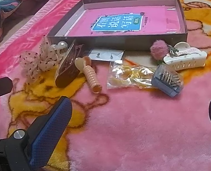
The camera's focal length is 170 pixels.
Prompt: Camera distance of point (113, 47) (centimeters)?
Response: 32.5 cm

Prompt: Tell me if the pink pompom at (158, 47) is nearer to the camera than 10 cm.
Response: no

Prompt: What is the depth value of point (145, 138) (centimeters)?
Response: 21.0 cm

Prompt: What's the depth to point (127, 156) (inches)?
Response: 8.2 in

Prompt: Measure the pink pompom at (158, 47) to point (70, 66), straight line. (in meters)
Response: 0.154 m

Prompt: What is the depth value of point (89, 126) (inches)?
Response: 9.5 in

